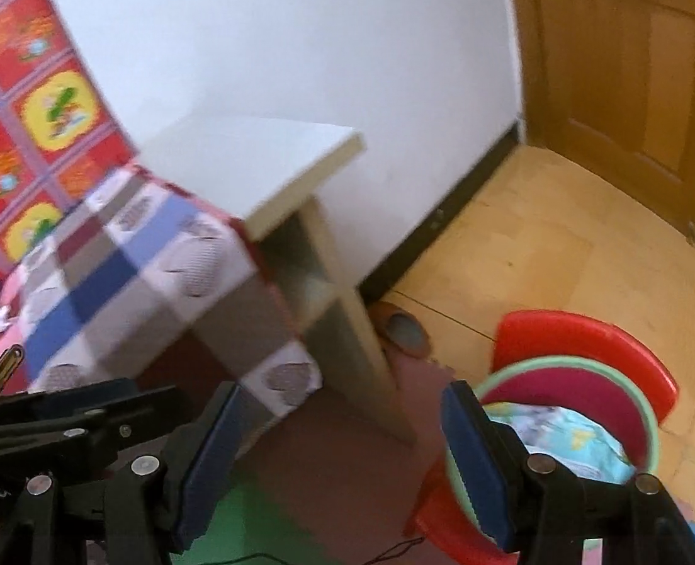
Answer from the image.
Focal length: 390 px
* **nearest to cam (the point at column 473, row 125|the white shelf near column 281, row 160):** The white shelf near column 281, row 160.
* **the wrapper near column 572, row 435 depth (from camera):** 364 mm.
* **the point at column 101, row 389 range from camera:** 155 mm.
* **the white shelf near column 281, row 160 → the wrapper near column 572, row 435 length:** 426 mm.
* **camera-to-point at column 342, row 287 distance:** 449 mm.
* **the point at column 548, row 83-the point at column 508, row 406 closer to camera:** The point at column 508, row 406.
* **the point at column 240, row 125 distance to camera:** 438 mm.
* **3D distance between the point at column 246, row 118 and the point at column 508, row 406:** 476 mm.
